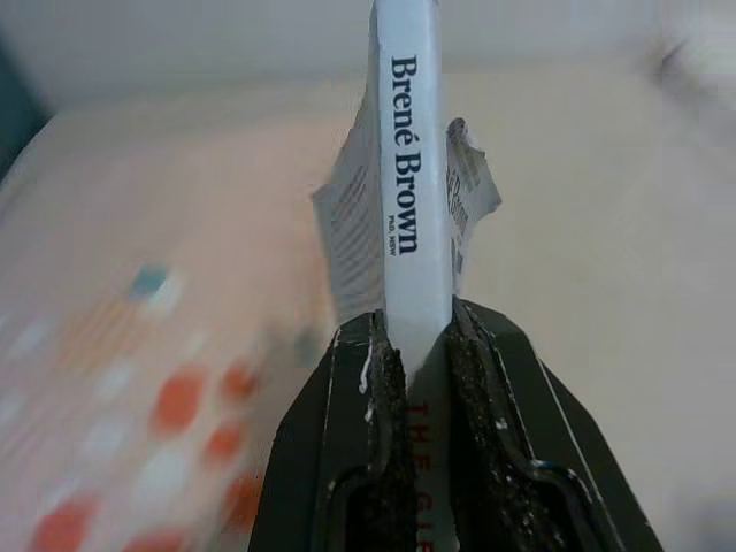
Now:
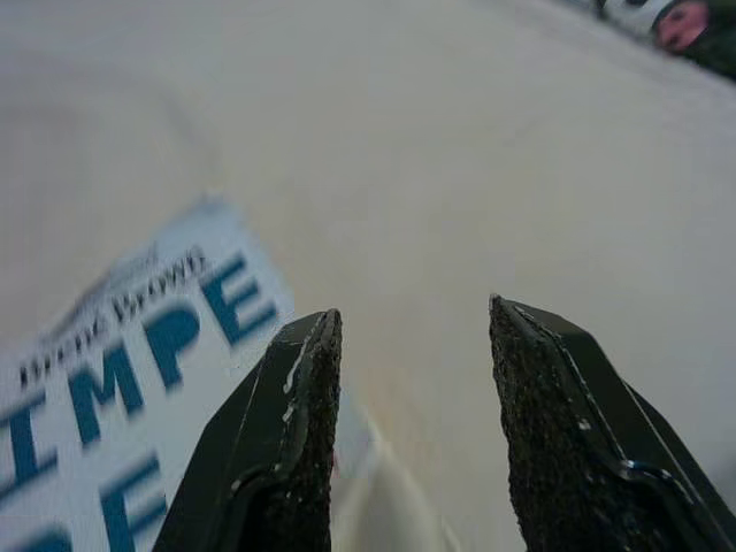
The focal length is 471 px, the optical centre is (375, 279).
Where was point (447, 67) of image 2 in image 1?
[692, 246]
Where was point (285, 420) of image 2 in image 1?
on the gripper
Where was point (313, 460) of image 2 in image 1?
on the gripper
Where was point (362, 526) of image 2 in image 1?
out of view
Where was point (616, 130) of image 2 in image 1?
out of view
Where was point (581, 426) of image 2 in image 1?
on the gripper
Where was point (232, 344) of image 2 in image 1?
hidden
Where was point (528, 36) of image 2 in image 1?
out of view
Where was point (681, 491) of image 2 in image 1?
on the gripper
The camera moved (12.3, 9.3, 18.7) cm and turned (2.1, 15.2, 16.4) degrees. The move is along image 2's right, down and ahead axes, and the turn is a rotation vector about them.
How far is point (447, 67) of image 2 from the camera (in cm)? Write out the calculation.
In image 1: (692, 246)
Lens distortion: small
Without the rotation = (692, 246) rotated by (-2.1, -15.2, -16.4) degrees = (519, 205)
Parallax in y = 205 - 67 = 138 px
Pixels from centre = 205 - 279 = -74 px
Depth = (focal length * move down - pixels from centre * move ahead) / parallax = (471 * 9.3 - (-74) * 18.7) / 138 = (4380.3 - (-1383.8)) / 138 = 5764.1 / 138 = 41.8 cm
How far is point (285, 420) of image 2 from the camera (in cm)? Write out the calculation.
In image 1: it moves with the camera, so can't triangulate
Depth by eye ~ 6.7 cm
